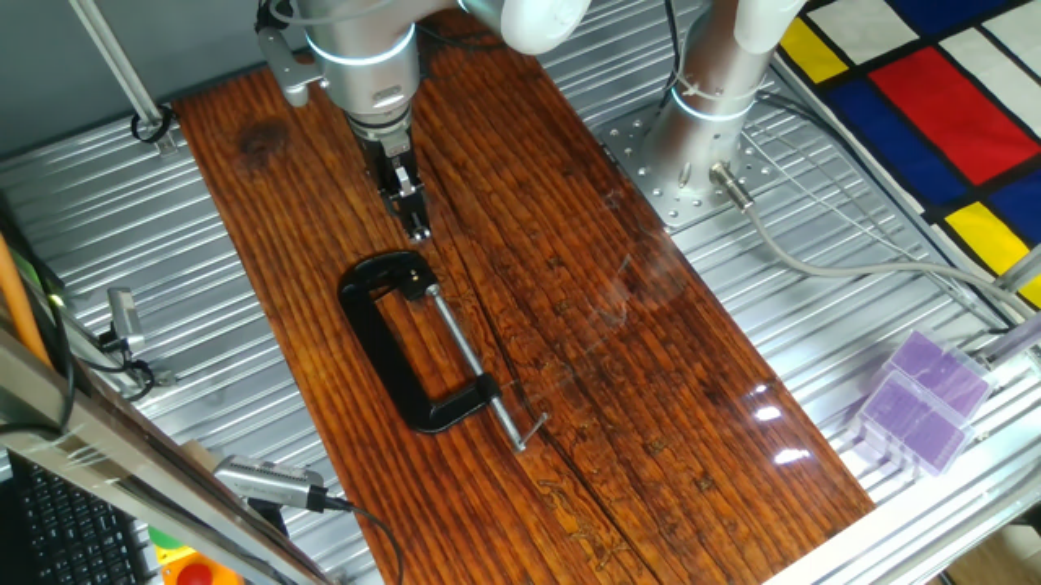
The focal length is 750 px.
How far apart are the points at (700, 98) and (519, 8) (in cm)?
51.3
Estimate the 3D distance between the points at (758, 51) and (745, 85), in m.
0.062
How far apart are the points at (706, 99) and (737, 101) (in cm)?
4.4
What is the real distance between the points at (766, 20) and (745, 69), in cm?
9.0
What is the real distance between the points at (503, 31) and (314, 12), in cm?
16.1
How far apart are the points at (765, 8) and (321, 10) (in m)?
0.538
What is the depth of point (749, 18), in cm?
90.5
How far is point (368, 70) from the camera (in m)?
0.694
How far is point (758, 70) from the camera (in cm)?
101.6
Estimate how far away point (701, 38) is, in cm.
99.1
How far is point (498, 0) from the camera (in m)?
0.622
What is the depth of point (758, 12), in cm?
89.5
